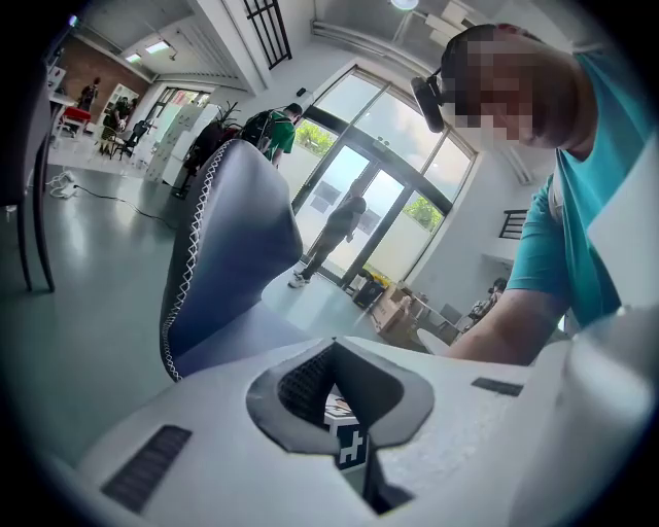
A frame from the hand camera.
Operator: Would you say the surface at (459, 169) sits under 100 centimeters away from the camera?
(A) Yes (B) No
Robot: B
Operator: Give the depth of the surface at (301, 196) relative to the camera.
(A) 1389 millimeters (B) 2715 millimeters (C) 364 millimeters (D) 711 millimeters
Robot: B
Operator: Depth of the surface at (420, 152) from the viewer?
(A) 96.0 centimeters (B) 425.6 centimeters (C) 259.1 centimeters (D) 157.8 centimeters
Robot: C
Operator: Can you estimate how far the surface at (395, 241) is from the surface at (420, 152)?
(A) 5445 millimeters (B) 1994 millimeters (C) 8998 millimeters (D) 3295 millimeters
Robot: B
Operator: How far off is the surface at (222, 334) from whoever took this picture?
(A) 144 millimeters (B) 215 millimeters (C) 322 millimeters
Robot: C
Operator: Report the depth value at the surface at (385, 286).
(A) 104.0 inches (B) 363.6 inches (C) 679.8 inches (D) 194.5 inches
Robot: A
